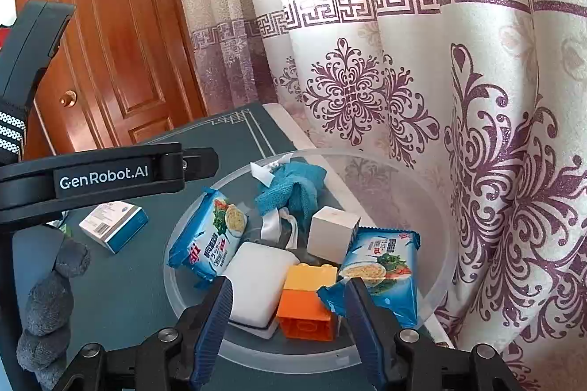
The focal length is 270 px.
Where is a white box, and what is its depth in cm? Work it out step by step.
Location: (334, 228)
Endpoints: (323, 258), (339, 209)
Apparent span = sqrt((339 - 323)**2 + (258 - 209)**2) = 52 px
True span ~ 3.7 cm
Depth = focal length * true span / apparent span = 270 * 3.7 / 52 = 19.2 cm
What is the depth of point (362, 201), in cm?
26.2
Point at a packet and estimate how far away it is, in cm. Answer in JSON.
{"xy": [208, 242], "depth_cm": 19.8}
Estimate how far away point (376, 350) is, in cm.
7.2
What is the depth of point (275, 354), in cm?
12.4
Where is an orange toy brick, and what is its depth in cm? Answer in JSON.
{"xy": [304, 317], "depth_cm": 14.3}
